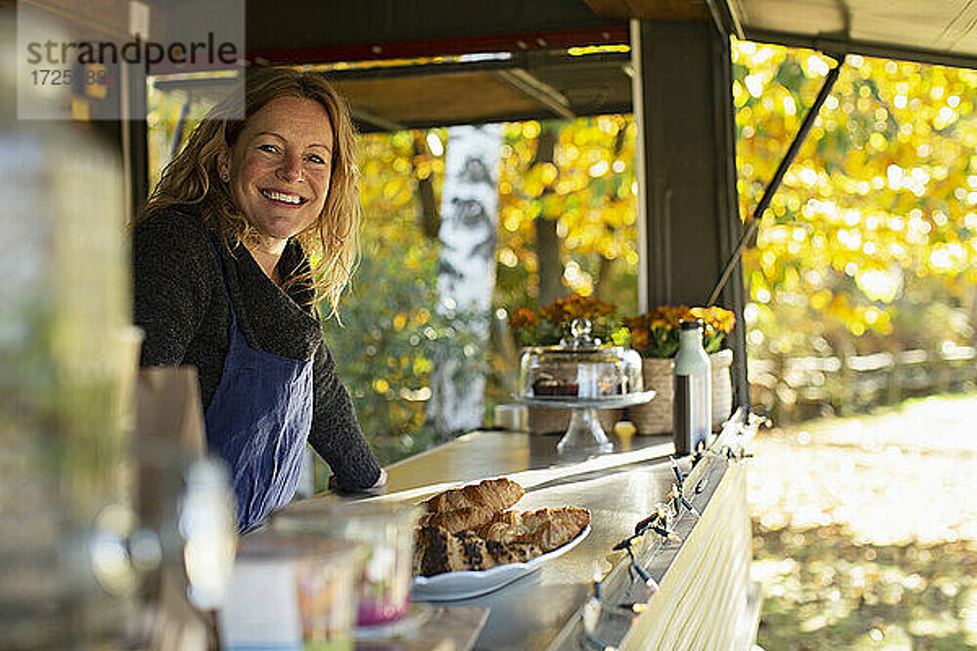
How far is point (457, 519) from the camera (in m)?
1.489
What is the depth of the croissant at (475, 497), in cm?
157.0
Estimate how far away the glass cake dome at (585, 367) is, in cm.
278.7
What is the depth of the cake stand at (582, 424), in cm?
281.2
